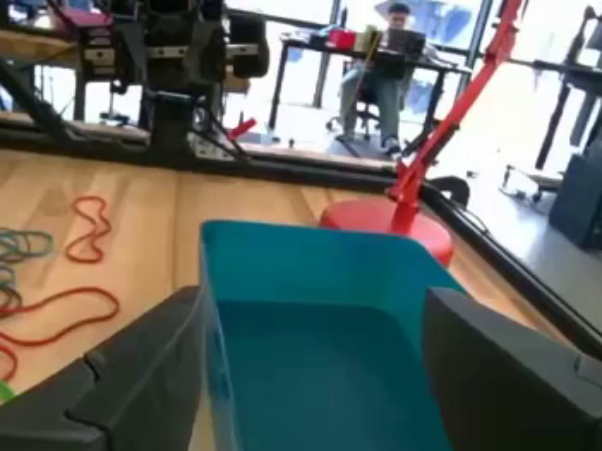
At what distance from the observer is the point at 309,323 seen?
444mm

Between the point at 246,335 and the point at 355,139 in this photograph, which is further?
the point at 355,139

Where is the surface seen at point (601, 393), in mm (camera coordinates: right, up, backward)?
(35, -20, -68)

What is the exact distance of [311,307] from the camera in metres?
0.467

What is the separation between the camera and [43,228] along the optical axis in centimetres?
50.5

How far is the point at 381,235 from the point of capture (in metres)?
0.459

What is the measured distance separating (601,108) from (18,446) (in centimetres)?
427.4

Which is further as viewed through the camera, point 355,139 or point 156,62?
point 355,139

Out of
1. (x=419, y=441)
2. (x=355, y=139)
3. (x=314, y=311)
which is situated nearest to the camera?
(x=419, y=441)

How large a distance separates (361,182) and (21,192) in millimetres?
445

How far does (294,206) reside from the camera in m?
0.697

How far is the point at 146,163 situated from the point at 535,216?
3.734 m

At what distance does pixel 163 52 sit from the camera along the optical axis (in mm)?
534

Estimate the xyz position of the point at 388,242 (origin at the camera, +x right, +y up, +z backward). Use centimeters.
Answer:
(7.0, -1.4, -46.0)

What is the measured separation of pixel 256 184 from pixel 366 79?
3519 mm

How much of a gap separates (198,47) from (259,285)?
243 millimetres

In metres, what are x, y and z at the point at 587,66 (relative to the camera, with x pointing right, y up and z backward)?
(1.951, 1.090, -3.903)

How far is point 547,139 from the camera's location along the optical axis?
164.88 inches

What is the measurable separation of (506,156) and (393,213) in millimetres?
4135

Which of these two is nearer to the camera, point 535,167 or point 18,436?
point 18,436

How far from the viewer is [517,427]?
7.7 centimetres

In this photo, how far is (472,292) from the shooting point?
22.16 inches

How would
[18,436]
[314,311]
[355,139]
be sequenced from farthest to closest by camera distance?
[355,139]
[314,311]
[18,436]
